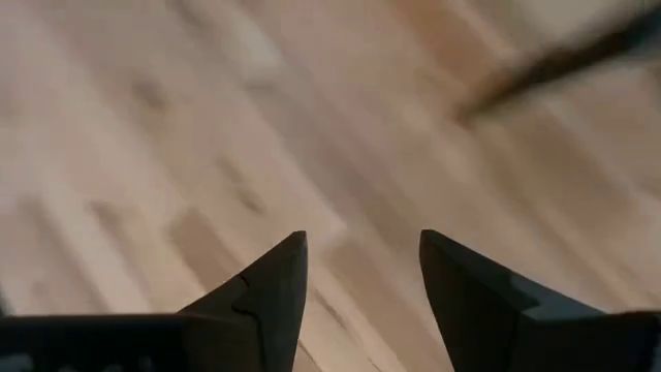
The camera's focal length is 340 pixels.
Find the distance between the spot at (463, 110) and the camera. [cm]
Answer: 23.6 centimetres.
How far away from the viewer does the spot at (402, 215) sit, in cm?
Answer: 24.6 centimetres.
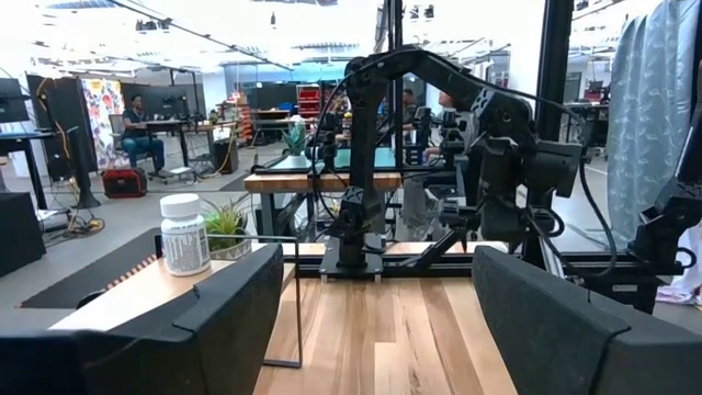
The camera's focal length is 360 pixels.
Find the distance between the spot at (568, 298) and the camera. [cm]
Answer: 7.0 centimetres.
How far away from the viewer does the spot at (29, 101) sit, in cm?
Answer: 348.8 centimetres.
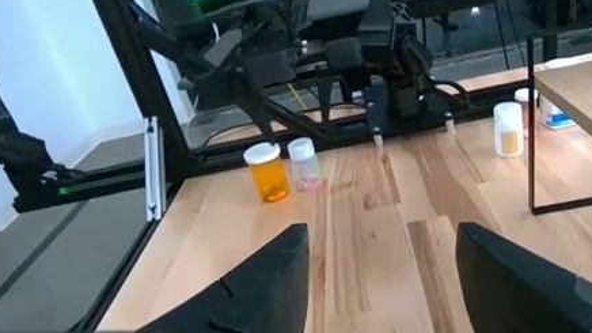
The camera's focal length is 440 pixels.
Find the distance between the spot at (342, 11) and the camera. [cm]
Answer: 98.7 centimetres.
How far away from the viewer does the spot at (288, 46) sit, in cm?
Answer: 44.5 centimetres.
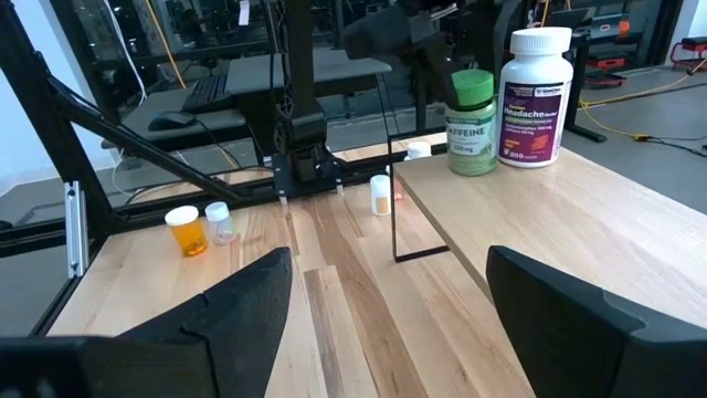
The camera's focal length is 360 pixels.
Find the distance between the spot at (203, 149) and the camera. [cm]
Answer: 101.8 centimetres.
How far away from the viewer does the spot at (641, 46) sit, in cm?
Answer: 403.8 centimetres.
